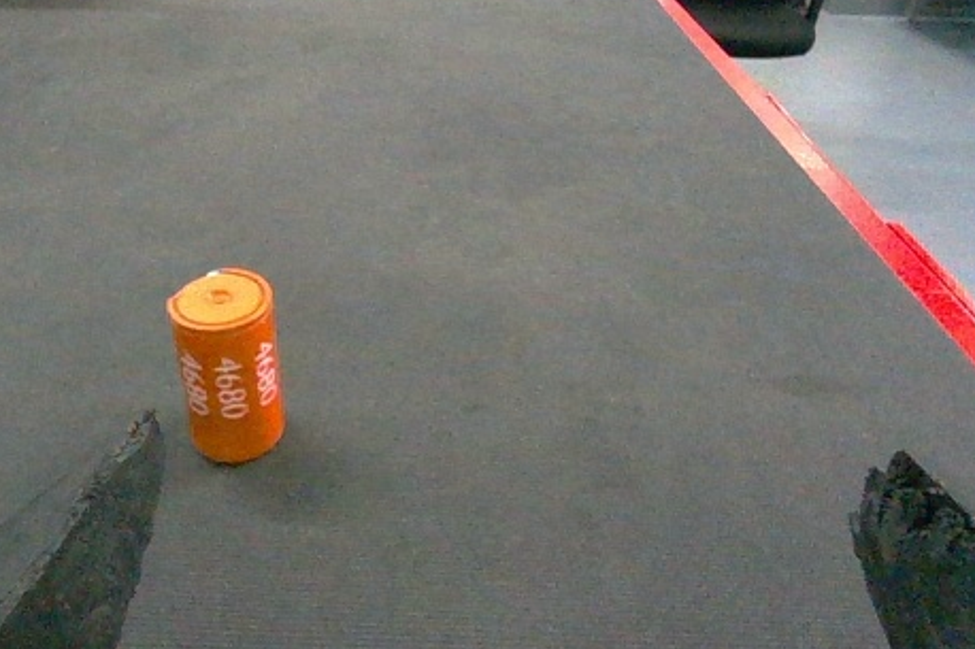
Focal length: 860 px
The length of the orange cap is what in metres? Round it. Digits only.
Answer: 0.09
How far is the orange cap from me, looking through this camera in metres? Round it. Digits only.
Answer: 0.37
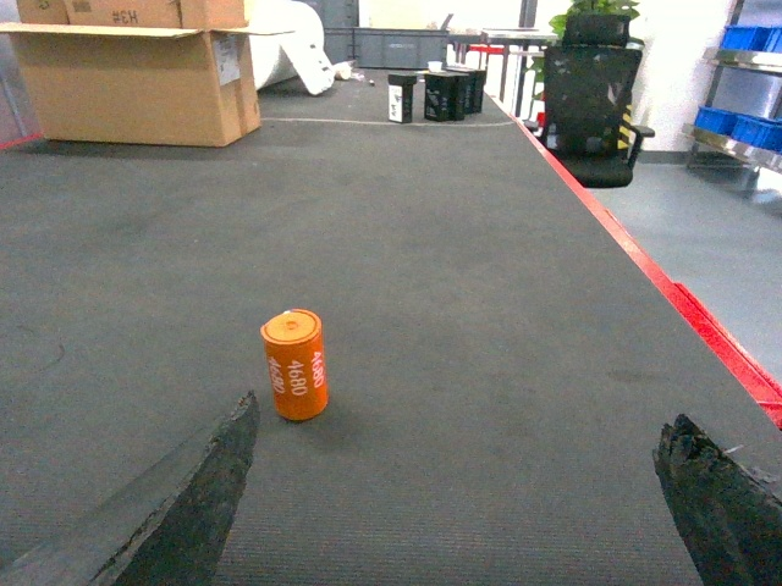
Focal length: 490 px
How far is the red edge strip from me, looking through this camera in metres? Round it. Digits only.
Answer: 0.58
